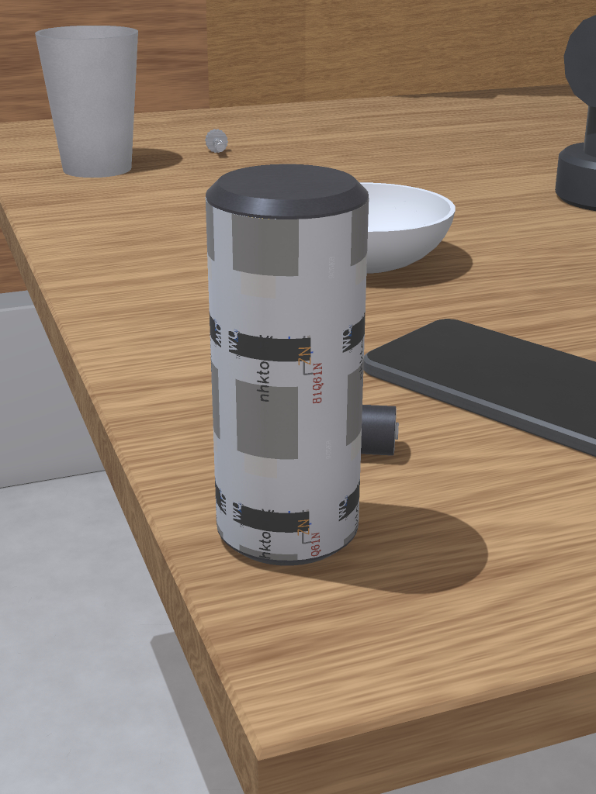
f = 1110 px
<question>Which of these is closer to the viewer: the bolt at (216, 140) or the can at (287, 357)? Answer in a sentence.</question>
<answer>Measured from the camera, the closer of the bolt at (216, 140) and the can at (287, 357) is the can.</answer>
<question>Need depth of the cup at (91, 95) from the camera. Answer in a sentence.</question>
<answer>The range from the camera to the cup at (91, 95) is 852 millimetres.</answer>
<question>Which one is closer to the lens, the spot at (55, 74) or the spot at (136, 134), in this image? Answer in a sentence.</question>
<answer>In the depth comparison of the spot at (55, 74) and the spot at (136, 134), the closer one is the spot at (55, 74).</answer>
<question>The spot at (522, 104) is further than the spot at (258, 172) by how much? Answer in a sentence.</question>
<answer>Subtracting the depth of the spot at (258, 172) from that of the spot at (522, 104) gives 796 millimetres.</answer>
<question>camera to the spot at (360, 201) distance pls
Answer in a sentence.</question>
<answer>In this image, the depth of the spot at (360, 201) is roughly 351 millimetres.</answer>
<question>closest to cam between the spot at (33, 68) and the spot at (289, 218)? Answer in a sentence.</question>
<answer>The nearer to the camera, of the spot at (33, 68) and the spot at (289, 218), is the spot at (289, 218).</answer>
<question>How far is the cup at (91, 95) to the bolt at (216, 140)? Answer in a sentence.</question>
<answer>The direct distance between the cup at (91, 95) and the bolt at (216, 140) works out to 132 millimetres.</answer>
